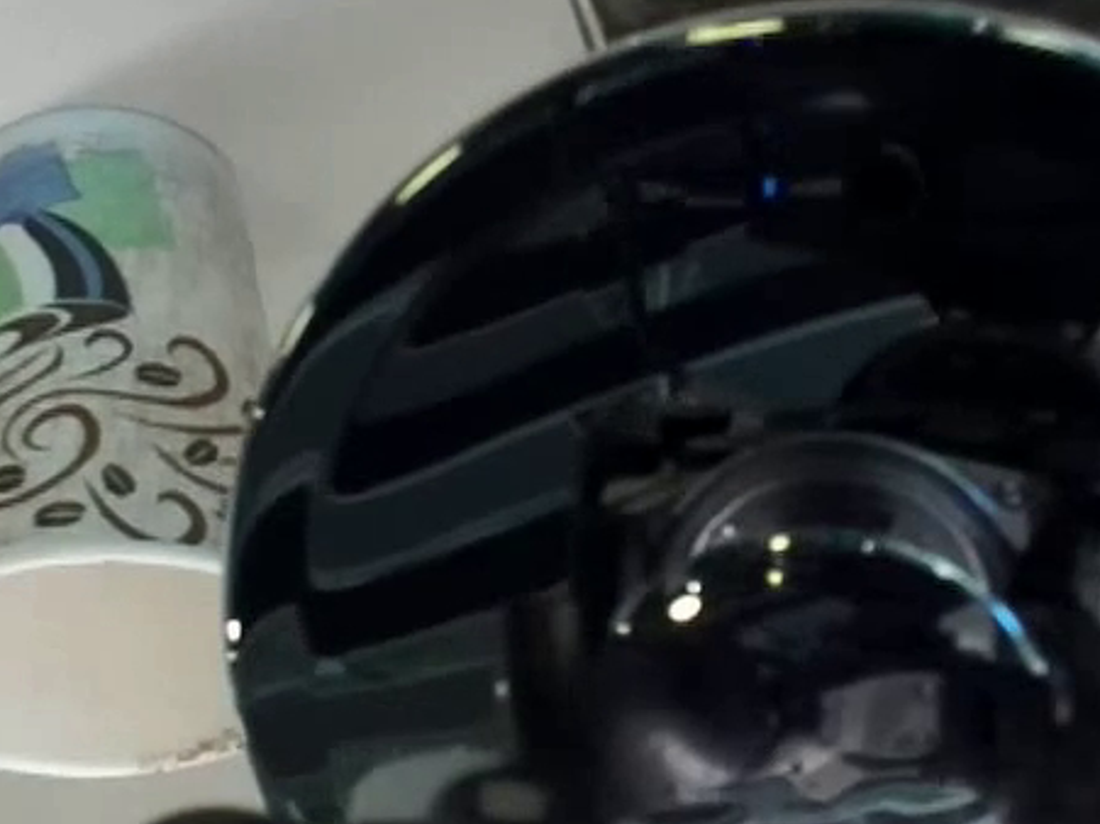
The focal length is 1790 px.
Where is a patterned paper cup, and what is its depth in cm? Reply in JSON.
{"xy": [74, 366], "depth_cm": 32.1}
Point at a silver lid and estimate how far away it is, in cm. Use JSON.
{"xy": [452, 391], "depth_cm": 18.1}
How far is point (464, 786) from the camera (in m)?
0.127
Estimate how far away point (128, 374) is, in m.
0.321
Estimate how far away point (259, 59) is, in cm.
35.3
